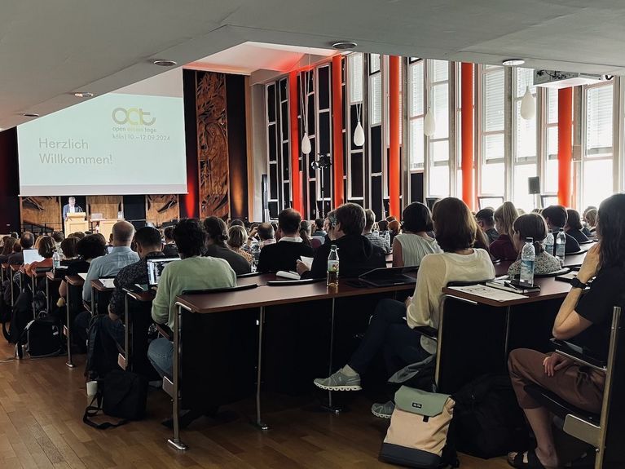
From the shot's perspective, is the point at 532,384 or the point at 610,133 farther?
the point at 610,133

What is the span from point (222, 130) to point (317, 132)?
12.0 ft

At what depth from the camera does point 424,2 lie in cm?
315

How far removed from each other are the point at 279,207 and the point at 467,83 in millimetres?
7854

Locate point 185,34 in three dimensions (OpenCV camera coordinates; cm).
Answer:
(-78, -122, 370)

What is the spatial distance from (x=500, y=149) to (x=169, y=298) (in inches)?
342

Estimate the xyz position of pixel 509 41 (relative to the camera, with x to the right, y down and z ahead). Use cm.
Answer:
(133, -130, 410)

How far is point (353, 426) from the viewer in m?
3.52

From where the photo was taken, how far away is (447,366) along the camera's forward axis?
122 inches

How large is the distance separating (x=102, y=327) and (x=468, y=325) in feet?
8.05

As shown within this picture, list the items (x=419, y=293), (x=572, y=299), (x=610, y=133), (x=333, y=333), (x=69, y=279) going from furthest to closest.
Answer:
(x=610, y=133)
(x=69, y=279)
(x=333, y=333)
(x=419, y=293)
(x=572, y=299)

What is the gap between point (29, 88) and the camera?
18.2 ft

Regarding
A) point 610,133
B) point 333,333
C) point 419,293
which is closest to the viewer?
point 419,293

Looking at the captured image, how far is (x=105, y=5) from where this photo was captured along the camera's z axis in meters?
3.06

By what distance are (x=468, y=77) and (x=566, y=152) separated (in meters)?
2.52

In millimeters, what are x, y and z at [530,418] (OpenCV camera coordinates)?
(1005, 847, 2805)

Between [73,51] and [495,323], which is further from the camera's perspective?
[73,51]

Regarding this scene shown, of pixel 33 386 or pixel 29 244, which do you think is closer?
pixel 33 386

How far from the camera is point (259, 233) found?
21.4 ft

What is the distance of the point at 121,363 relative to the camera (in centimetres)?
391

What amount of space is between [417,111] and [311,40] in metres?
8.98

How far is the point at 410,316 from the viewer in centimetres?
317

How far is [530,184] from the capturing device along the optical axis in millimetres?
9203
